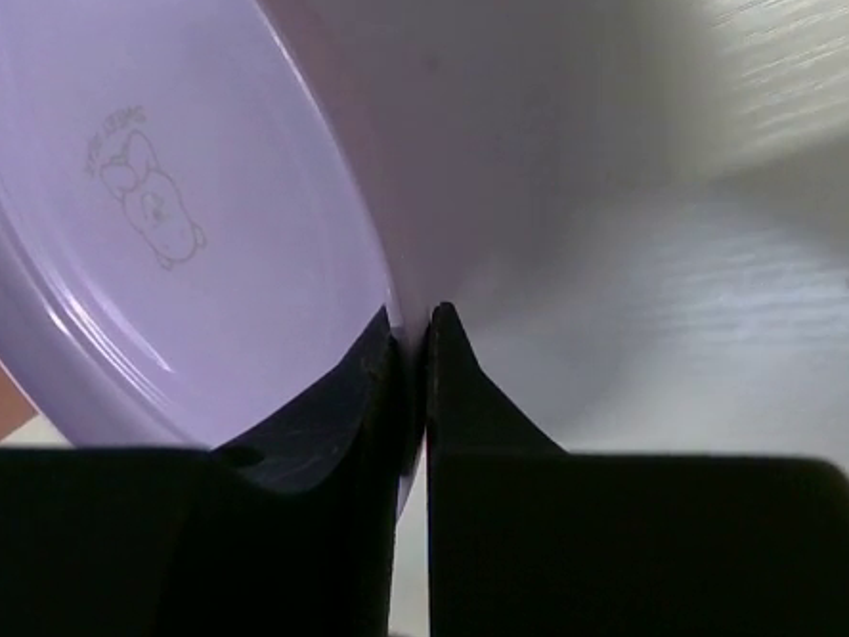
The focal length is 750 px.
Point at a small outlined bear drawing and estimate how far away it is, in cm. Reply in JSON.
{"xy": [150, 197], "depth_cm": 19.3}
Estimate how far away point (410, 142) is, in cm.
19.0
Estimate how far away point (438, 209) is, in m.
0.192
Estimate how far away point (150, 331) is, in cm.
22.3
